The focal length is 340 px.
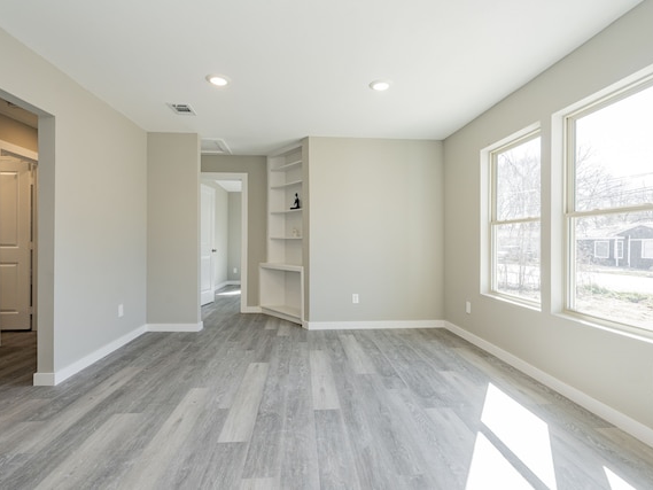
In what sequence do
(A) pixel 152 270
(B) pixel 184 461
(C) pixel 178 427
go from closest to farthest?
(B) pixel 184 461, (C) pixel 178 427, (A) pixel 152 270

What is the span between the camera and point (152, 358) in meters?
3.11

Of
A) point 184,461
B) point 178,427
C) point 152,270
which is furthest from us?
point 152,270

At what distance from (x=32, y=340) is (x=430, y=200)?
4.93 meters

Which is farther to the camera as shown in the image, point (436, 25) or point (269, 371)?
point (269, 371)

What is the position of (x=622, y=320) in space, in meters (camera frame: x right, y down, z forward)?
(1.84, 0.47, 2.09)

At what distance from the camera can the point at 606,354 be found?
2.05 meters

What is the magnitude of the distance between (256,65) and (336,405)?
250 cm

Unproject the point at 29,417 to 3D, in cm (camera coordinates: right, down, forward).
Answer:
(-183, 106, 206)

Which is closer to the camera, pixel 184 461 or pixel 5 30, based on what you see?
pixel 184 461

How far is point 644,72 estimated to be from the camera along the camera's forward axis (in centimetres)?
189

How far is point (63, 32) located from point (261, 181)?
311 centimetres

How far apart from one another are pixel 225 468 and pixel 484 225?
3.16m

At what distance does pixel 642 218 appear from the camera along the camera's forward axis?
77.2 inches

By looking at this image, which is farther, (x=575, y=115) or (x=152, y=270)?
(x=152, y=270)

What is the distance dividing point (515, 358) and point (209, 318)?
12.5ft

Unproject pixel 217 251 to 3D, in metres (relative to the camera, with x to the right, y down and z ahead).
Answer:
(-2.51, 0.16, 7.72)

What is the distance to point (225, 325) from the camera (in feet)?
14.4

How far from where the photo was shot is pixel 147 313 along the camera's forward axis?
407 centimetres

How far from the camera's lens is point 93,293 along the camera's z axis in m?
3.03

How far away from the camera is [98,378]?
105 inches

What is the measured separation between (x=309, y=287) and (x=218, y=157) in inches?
99.1

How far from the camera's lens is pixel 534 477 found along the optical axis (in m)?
1.52
